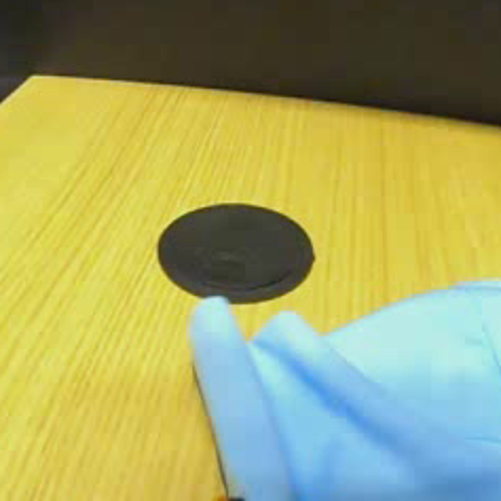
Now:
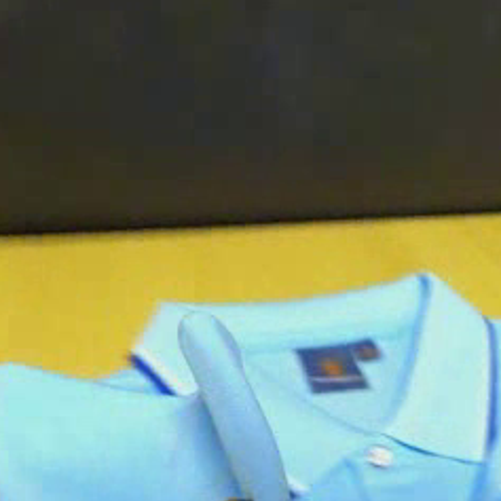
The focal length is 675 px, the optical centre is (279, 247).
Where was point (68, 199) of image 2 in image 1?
out of view
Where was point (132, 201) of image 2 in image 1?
out of view
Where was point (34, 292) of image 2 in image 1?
out of view
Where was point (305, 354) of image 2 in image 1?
out of view
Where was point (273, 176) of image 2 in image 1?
out of view
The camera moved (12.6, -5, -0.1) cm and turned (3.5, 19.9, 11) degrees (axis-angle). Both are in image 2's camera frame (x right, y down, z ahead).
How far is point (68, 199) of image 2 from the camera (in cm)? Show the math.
Same point in image 1: out of view, so can't triangulate
Depth ~ 33.7 cm
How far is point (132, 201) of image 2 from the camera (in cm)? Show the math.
Same point in image 1: out of view, so can't triangulate
Depth ~ 34.8 cm
